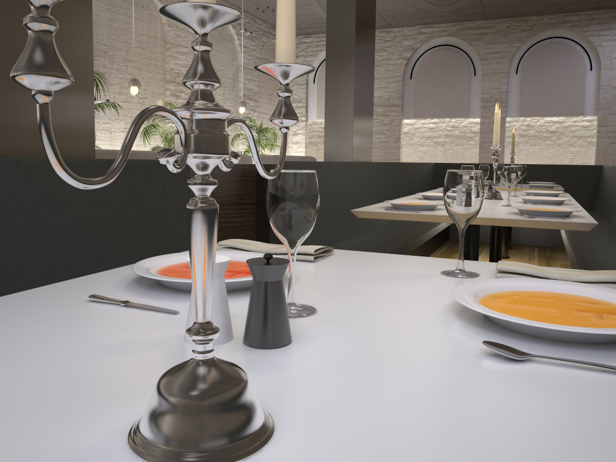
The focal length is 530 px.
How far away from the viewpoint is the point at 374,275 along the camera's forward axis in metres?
1.16

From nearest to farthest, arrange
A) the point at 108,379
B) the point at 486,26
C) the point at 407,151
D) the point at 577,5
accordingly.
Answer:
the point at 108,379
the point at 577,5
the point at 486,26
the point at 407,151

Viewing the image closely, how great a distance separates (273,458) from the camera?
1.48ft

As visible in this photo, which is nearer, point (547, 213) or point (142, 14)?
point (547, 213)

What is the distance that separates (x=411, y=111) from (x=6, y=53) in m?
10.3

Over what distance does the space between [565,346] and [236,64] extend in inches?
390

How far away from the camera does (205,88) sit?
0.45 metres

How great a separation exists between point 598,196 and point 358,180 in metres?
3.90

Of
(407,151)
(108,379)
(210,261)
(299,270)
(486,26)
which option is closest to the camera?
(210,261)

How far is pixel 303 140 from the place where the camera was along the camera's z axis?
488 inches

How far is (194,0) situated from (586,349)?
647 millimetres

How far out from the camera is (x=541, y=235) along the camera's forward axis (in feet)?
21.6

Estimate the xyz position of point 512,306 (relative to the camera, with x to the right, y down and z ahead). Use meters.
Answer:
(0.33, 0.12, 0.86)

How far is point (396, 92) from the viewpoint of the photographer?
37.5 ft

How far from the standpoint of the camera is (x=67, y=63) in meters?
2.10

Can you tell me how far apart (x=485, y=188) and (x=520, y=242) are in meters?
1.57

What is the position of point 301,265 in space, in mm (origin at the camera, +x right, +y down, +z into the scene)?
(-16, 80, 1263)

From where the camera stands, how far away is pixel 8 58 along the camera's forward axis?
1869mm

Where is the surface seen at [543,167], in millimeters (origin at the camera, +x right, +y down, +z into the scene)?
(2990, -800, 6750)

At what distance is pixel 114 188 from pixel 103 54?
5.93 metres

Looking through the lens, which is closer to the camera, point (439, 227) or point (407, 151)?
point (439, 227)

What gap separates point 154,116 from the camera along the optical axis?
7742 millimetres
